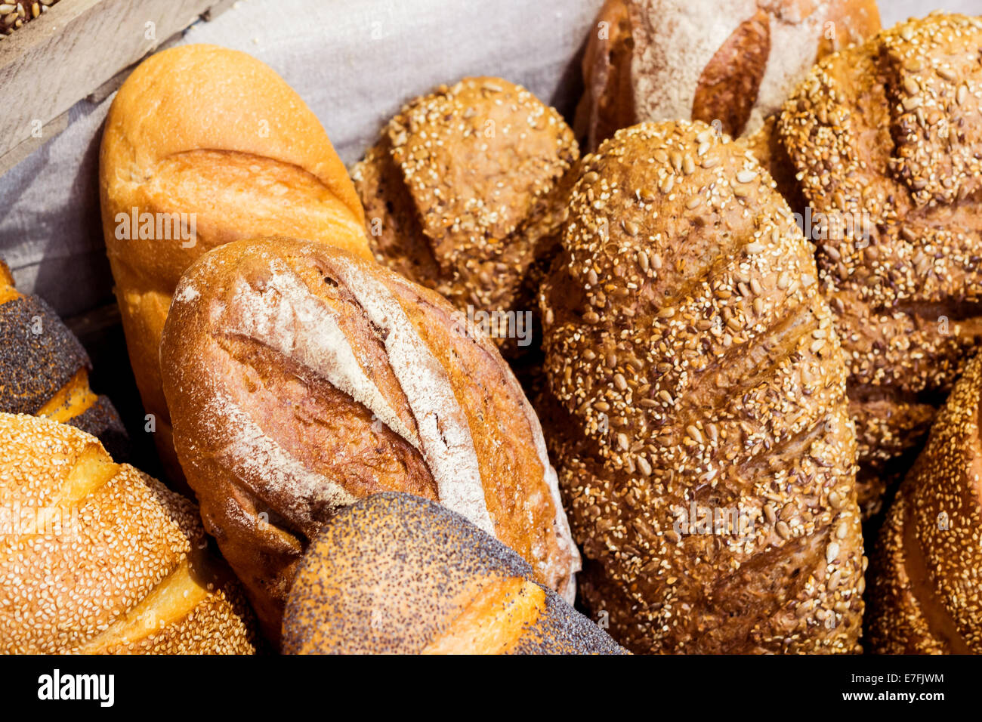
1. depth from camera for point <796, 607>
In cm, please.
The camera is 47.1 cm from point <796, 607>.
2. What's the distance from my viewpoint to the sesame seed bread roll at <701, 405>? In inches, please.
It's 18.2 in away.
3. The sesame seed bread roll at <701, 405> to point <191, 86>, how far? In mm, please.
Straight line: 248 mm.
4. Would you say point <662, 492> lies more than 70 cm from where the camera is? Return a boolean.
False
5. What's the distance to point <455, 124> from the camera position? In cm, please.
51.8 cm or so.
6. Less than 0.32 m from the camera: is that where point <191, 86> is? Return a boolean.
False
